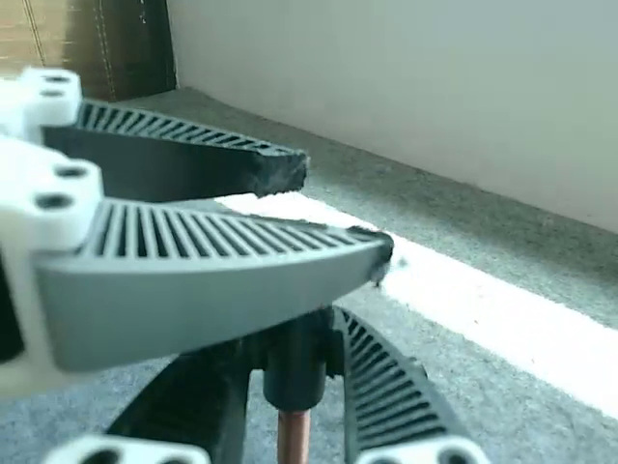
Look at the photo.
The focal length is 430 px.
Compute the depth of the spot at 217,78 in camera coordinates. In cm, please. 67.5 cm.
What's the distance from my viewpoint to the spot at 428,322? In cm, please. 30.2 cm.
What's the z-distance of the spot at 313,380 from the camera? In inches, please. 4.7 in.
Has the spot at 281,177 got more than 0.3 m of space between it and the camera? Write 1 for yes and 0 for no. 0
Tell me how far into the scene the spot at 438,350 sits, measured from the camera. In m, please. 0.281 m.
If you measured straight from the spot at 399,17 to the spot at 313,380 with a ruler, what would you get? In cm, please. 44.2 cm.
